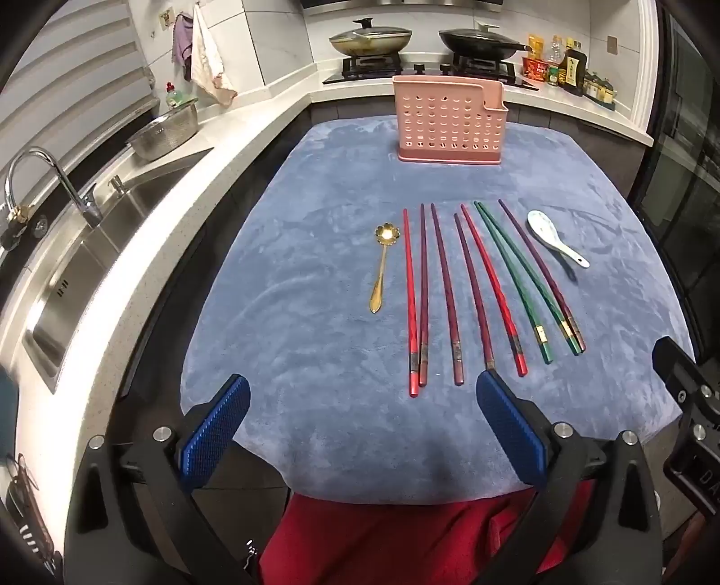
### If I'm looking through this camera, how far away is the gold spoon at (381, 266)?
30.9 cm

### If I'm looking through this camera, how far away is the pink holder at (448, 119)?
35.5 cm

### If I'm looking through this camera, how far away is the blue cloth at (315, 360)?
25.5 cm

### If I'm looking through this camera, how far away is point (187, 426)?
6.8 cm

